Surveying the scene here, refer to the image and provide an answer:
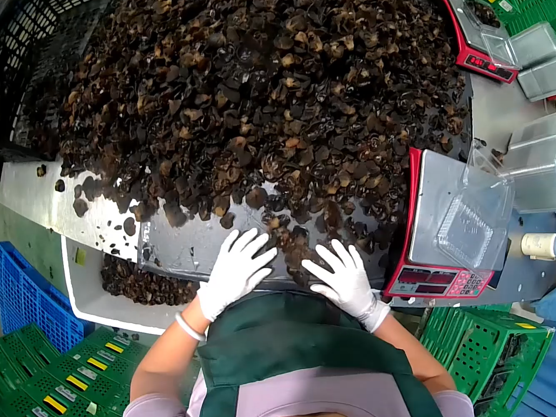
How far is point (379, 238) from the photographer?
1.685 feet

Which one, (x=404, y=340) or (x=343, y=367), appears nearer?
(x=343, y=367)

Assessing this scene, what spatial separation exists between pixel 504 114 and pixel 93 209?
1296mm

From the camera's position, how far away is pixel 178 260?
504 millimetres

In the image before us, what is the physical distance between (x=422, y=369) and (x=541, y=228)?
2.635 ft

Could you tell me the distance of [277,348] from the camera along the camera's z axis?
0.244 meters

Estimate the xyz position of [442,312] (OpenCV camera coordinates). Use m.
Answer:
(0.553, 0.368, 0.703)

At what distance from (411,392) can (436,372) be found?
0.705ft

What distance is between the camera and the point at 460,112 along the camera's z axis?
1.766 ft

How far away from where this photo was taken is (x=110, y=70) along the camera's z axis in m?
0.398

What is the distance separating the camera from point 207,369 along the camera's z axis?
0.225 m

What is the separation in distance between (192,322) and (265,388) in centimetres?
24.8

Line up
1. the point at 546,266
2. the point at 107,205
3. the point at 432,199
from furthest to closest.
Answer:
the point at 546,266, the point at 107,205, the point at 432,199

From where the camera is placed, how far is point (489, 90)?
597mm

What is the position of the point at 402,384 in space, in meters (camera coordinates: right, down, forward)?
(0.122, 0.186, 0.198)

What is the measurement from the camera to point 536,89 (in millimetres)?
528

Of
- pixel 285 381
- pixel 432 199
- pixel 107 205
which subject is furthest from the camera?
pixel 107 205

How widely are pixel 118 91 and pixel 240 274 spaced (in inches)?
17.13

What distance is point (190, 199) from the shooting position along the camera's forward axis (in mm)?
488

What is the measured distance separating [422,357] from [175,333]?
0.434 m

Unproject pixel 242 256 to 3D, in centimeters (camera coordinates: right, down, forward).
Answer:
(-6.7, 8.7, 46.4)

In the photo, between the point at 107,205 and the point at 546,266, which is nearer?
the point at 107,205
